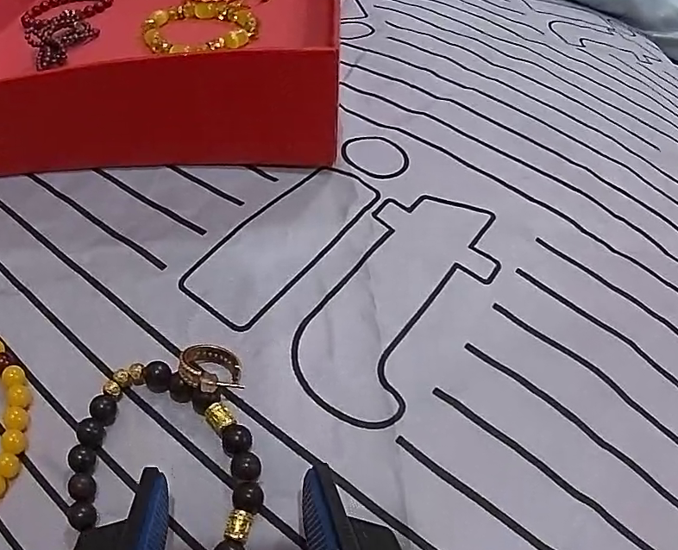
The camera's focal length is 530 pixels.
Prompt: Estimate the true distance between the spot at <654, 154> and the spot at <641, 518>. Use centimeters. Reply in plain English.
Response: Measured point to point, the spot at <654, 154> and the spot at <641, 518> are 17.9 cm apart.

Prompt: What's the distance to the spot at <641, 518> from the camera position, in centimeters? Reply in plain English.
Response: The distance from the camera to the spot at <641, 518> is 12.6 cm.

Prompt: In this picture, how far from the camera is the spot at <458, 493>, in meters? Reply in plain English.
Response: The estimated depth of the spot at <458, 493> from the camera is 0.130 m.

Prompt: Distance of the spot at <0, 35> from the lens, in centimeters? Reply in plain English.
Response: The camera is separated from the spot at <0, 35> by 29.9 cm.

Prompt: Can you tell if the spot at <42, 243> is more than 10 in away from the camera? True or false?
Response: false

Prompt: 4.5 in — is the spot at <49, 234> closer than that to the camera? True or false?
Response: false

